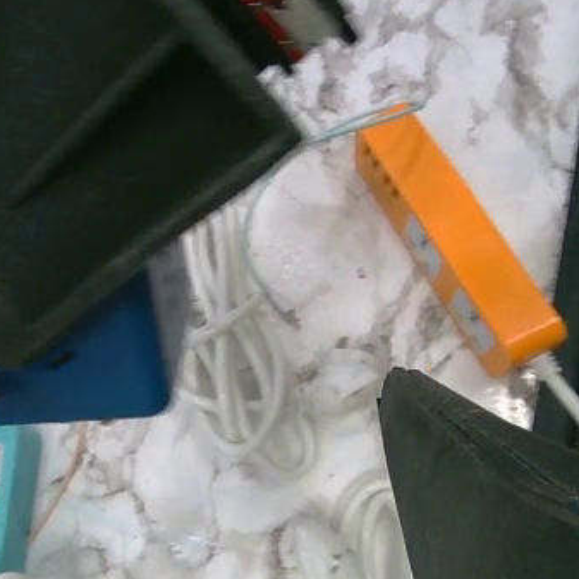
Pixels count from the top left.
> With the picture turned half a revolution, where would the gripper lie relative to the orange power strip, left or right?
Right
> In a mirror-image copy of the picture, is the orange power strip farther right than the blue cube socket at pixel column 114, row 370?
No
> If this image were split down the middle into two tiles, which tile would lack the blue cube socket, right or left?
Right
